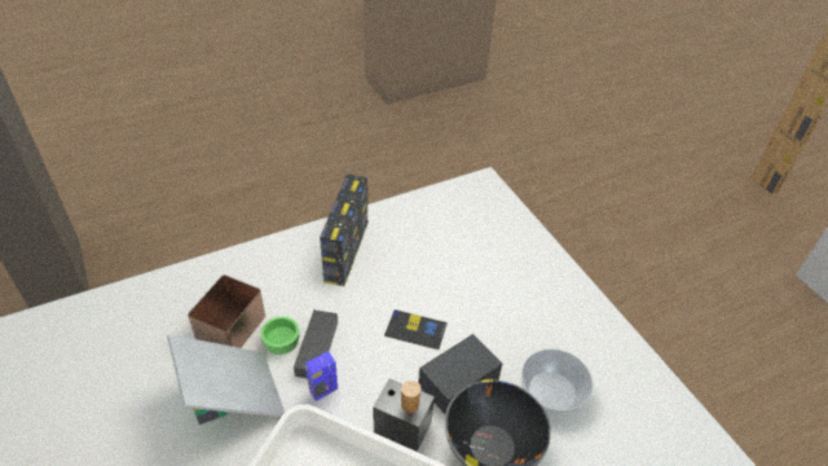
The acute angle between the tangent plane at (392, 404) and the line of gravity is 90°.
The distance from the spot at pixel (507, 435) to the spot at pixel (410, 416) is 14 centimetres.
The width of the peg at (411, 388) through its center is 2 centimetres.
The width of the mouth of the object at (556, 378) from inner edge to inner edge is 9 centimetres.
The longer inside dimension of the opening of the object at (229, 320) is 8 centimetres.
